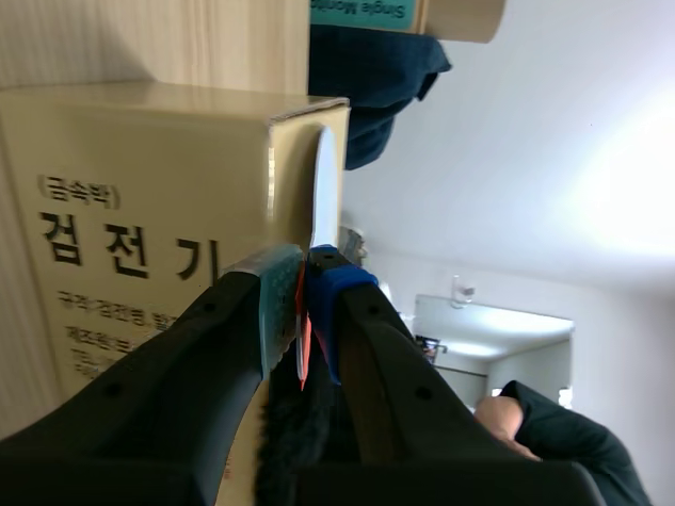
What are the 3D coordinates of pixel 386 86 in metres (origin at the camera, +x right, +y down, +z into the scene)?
(0.059, -0.199, 0.495)

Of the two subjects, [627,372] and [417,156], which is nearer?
[417,156]

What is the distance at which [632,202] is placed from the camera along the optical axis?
1418mm

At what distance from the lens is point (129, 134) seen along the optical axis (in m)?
0.124

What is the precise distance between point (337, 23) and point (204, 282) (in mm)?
439

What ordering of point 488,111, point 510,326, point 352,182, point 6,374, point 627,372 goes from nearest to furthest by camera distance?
point 6,374
point 488,111
point 352,182
point 627,372
point 510,326

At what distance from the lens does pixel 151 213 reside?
13.2 cm

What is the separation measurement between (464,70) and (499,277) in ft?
5.002

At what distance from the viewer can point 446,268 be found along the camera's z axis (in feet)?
7.931

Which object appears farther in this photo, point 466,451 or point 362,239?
point 362,239

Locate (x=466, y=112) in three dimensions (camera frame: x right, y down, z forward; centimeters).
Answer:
(38.0, -41.5, 121.6)

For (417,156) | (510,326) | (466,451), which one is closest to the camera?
(466,451)

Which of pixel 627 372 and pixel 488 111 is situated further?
pixel 627 372

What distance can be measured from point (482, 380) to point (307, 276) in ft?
11.671

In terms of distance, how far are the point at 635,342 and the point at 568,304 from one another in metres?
0.363

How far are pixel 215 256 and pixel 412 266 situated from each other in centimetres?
238.1

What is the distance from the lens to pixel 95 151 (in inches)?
5.09

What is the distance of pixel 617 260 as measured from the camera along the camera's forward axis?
1.836 meters

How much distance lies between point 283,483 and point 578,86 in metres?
1.176

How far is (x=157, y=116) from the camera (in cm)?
12.0

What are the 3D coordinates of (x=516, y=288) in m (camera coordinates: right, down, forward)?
(0.999, 0.196, 2.307)

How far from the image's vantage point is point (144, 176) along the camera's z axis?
128mm

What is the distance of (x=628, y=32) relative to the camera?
0.855m
